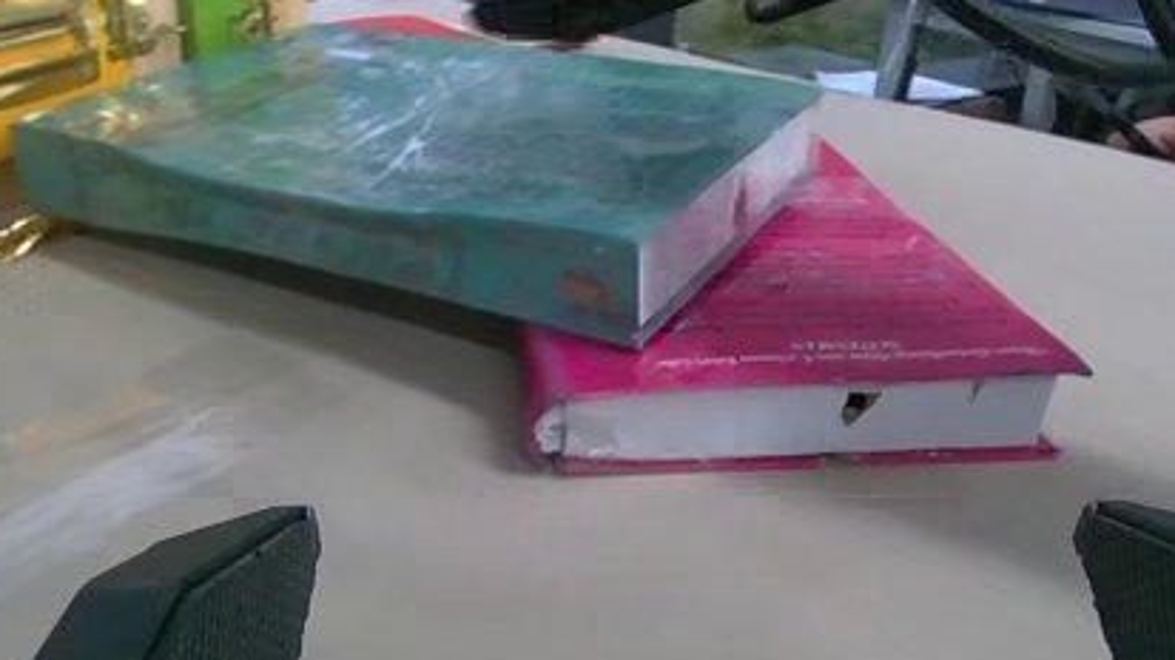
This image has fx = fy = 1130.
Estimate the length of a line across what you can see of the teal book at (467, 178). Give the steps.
True span ≈ 25.1 cm
Endpoints: (37, 116), (763, 221)
Apparent span = √((763 - 37)² + (221 - 116)²) = 734 px
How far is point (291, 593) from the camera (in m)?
0.097
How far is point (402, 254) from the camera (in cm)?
32.8
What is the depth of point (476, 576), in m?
0.253
